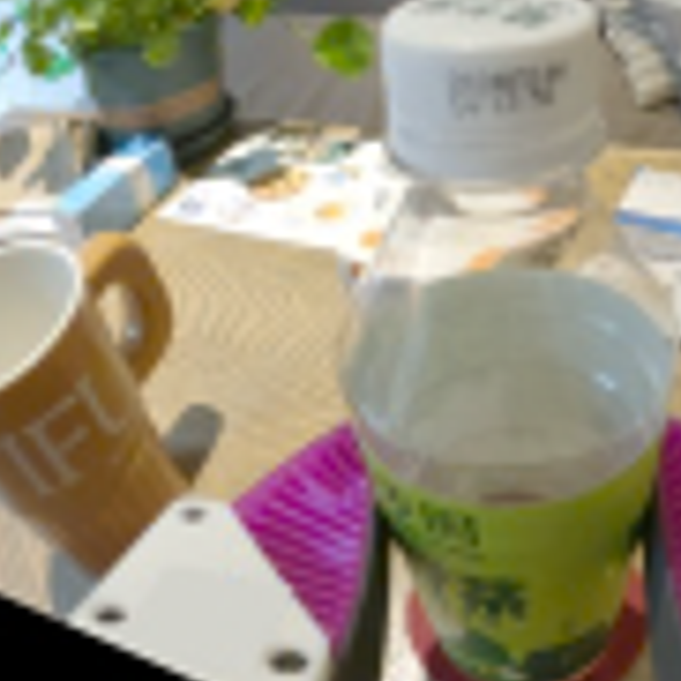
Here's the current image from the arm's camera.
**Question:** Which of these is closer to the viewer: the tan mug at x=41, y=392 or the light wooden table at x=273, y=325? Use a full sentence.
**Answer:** Out of the tan mug at x=41, y=392 and the light wooden table at x=273, y=325, closest to the camera is the tan mug.

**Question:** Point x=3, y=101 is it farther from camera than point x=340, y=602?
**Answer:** Yes

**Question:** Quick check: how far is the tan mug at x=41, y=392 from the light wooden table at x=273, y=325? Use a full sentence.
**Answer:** In the real scene, the tan mug at x=41, y=392 and the light wooden table at x=273, y=325 are separated by 20.0 cm, point to point.

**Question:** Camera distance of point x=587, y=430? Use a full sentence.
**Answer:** By my estimate, point x=587, y=430 is 8.8 cm from the camera.

